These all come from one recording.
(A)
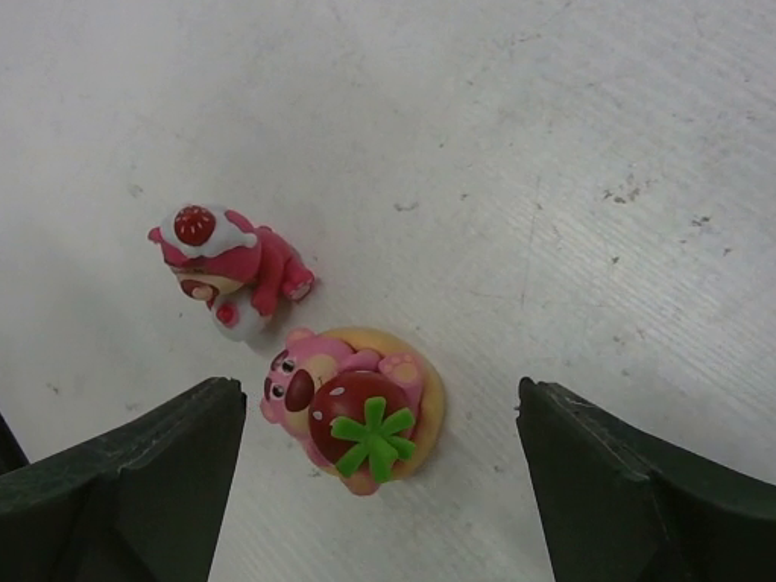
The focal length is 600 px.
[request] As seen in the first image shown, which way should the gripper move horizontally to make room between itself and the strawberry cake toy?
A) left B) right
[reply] B
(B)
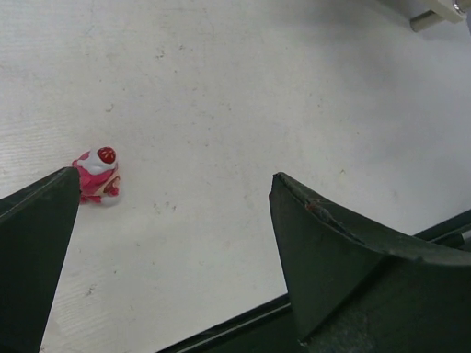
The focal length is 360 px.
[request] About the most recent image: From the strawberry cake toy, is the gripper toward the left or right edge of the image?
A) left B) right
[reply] B
